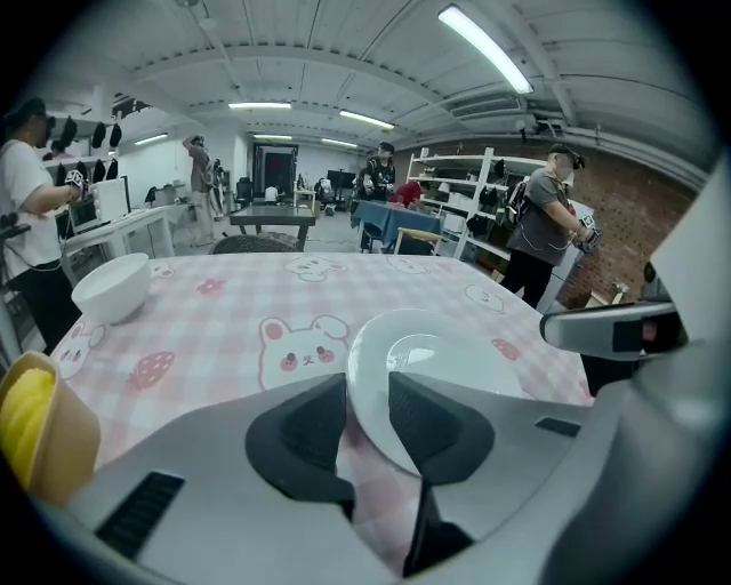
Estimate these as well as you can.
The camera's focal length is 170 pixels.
Operator: Does the camera see the plate at a greater distance than the spot at (456,305)? Answer in JSON.
Robot: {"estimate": false}
Operator: am i right that the spot at (482,265) is further from camera than the spot at (491,206)
Answer in JSON.
Robot: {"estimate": true}
